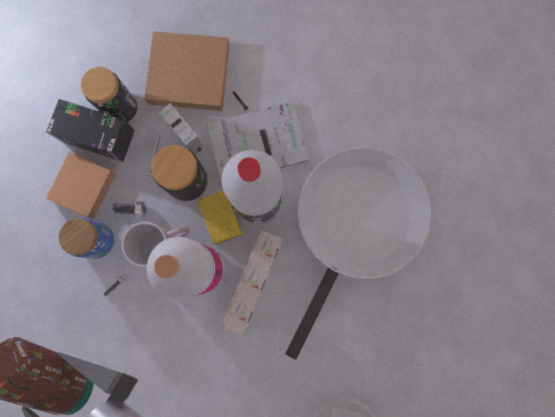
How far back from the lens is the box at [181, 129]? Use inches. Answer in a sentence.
From the viewpoint of this photo, the box at [181, 129] is 36.3 inches away.

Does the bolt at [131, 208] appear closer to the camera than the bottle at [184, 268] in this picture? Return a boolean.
false

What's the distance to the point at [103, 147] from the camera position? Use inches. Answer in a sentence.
The camera is separated from the point at [103, 147] by 36.6 inches.

